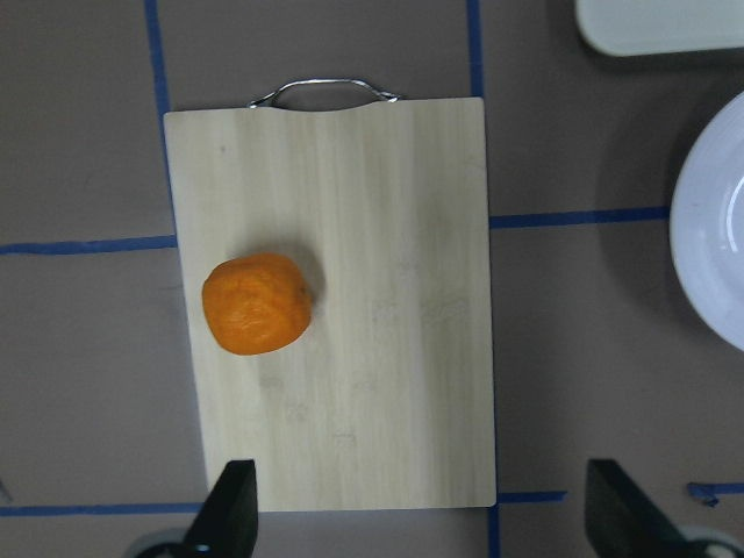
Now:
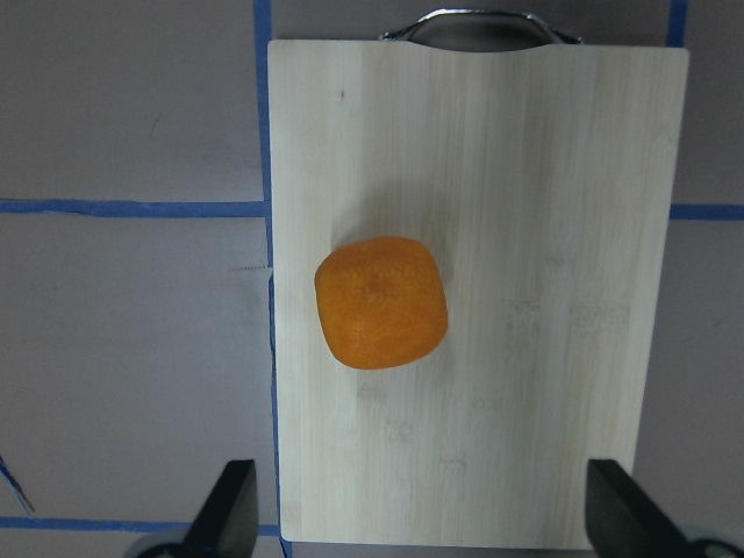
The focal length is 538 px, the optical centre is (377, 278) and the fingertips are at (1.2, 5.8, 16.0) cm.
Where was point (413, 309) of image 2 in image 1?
[270, 303]
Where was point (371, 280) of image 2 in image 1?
[237, 284]
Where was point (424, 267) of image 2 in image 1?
[280, 273]
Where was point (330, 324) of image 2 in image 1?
[211, 319]
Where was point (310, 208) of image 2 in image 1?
[207, 234]
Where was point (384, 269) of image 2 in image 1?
[246, 275]
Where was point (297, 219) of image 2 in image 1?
[197, 243]
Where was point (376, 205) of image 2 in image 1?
[257, 232]
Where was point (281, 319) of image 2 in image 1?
[193, 325]
